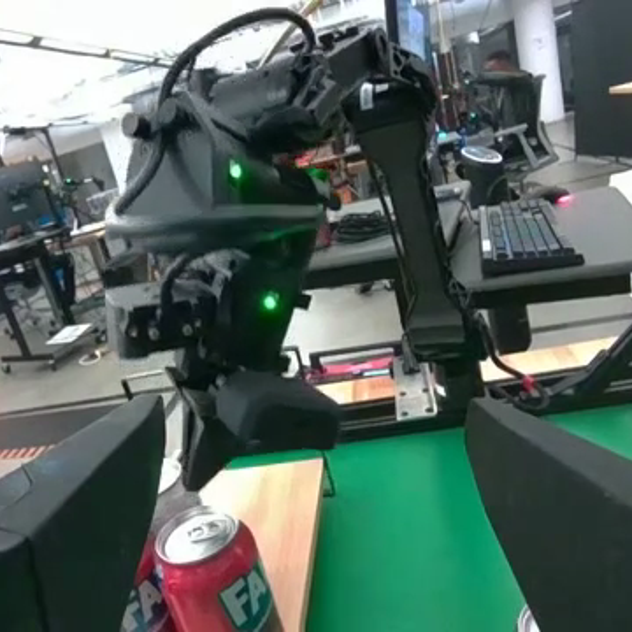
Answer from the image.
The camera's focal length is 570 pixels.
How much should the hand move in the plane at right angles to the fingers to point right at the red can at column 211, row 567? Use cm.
4.2 to the left, 19.1 down
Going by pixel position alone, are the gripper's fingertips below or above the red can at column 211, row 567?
above
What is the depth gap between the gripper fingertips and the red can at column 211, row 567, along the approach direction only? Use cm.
16.4
